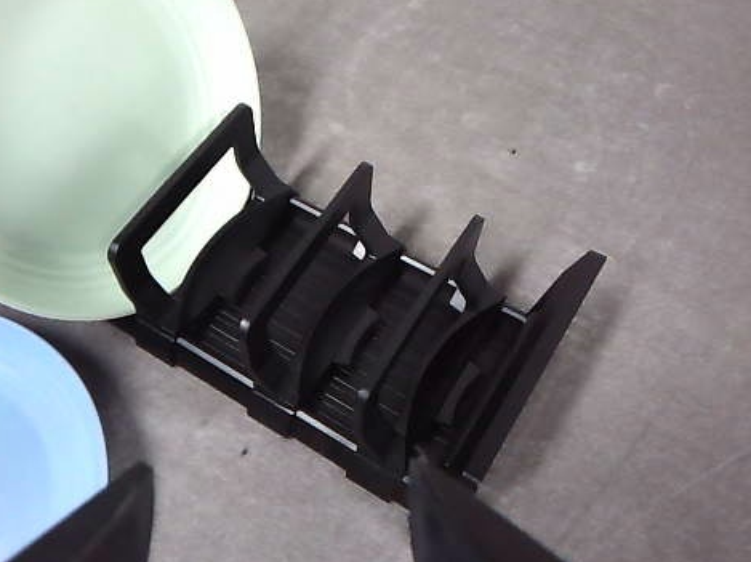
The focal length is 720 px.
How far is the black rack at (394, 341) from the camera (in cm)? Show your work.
Real size ≈ 17.7 cm
Edges: (159, 190), (528, 396)
Size in pixels = √((528 − 159)² + (396 − 190)²) = 423 px
Depth = focal length × real size ÷ size in pixels = 720 × 17.7 ÷ 423 = 30.1 cm
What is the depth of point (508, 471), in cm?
33.7
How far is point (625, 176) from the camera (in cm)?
42.0
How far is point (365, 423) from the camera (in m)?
0.29
